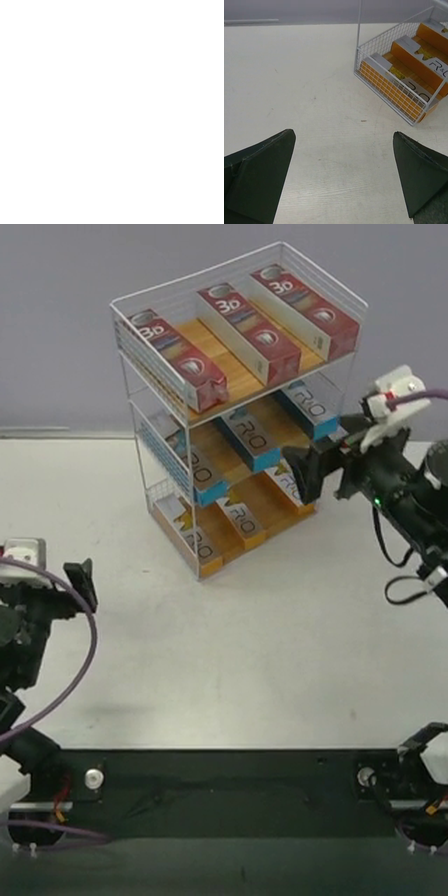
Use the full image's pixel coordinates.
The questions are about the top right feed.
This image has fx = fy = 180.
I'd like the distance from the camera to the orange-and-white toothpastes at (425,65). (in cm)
41.2cm

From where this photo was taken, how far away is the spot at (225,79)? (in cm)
45.9cm

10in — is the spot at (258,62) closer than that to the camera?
No

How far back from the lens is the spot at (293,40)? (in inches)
21.1in

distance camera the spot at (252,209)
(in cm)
8.8cm

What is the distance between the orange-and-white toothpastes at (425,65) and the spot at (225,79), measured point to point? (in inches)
18.7in

